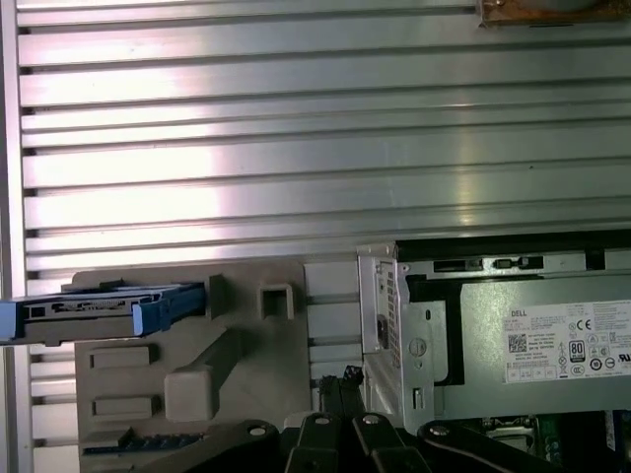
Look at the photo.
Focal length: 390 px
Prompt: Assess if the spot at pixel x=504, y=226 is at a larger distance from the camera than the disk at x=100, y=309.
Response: yep

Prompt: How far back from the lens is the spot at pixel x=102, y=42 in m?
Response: 0.377

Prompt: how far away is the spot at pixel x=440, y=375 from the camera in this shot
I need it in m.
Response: 0.205

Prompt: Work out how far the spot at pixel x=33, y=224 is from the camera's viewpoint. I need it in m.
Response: 0.373

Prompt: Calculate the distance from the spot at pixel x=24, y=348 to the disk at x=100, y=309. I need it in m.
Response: 0.227

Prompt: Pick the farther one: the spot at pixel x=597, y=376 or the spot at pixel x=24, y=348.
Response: spot at pixel x=24, y=348

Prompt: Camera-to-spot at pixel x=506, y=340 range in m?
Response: 0.217

